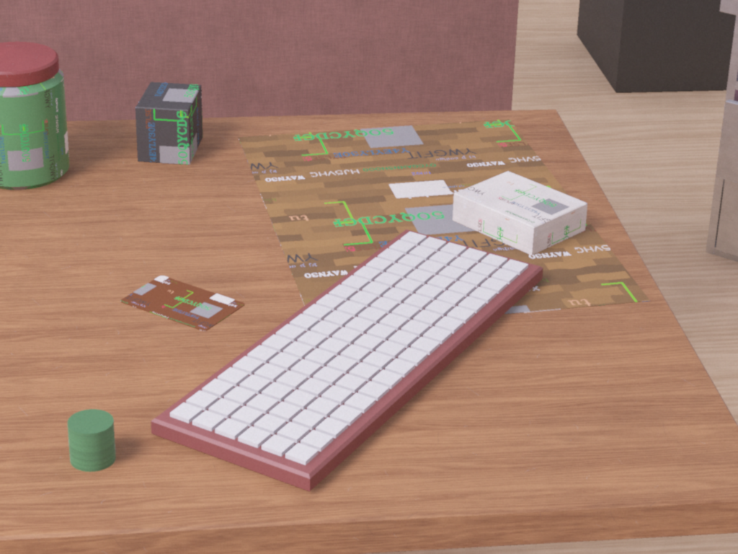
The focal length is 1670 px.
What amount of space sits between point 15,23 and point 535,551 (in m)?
0.962

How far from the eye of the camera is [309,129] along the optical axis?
1.653 m

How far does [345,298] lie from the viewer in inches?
51.53

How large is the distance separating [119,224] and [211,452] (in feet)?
1.233

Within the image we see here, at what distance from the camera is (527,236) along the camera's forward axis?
141.3cm

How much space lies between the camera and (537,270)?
53.72 inches

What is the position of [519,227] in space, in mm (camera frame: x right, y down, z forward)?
(127, -42, 1417)

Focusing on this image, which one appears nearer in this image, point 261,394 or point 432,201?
point 261,394

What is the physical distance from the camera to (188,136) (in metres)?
1.556

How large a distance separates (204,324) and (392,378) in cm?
17.8

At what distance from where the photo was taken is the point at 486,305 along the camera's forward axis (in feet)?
4.293

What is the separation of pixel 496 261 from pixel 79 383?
361 millimetres

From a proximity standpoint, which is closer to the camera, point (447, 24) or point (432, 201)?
point (432, 201)

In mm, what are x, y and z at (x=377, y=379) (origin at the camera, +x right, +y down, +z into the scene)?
(6, 74, 1200)

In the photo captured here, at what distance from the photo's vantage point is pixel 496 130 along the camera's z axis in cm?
166.0

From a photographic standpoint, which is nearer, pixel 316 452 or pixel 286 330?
pixel 316 452

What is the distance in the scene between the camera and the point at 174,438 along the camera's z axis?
45.23 inches
